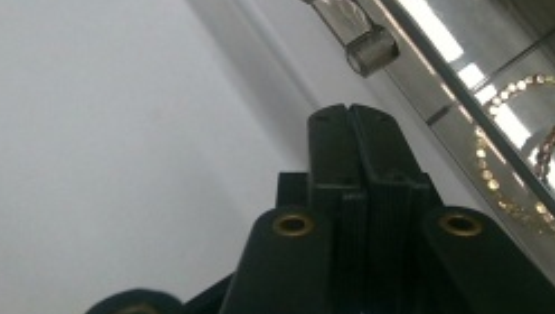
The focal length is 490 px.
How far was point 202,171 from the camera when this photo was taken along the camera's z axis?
0.518 feet

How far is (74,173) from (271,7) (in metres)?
0.086

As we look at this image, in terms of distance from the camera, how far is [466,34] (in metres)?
0.174

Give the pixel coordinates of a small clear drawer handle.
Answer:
[341, 16]

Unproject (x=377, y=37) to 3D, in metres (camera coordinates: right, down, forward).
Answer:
(0.025, -0.030, 0.120)

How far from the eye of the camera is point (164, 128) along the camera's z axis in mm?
160

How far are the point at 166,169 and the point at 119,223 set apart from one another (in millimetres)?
21

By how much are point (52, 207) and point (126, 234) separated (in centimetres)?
2.4

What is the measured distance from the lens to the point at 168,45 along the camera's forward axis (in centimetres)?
16.6

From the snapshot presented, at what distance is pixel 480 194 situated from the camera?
0.162 meters

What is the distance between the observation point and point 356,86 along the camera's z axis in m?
0.168

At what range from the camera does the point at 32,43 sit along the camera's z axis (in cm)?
16.3

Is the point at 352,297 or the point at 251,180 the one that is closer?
the point at 352,297

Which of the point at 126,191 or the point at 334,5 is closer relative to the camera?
the point at 334,5

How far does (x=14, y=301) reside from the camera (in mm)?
147

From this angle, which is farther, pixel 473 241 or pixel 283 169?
pixel 283 169

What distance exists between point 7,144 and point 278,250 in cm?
12.5

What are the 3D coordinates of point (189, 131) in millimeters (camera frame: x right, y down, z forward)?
(-29, -9, 160)
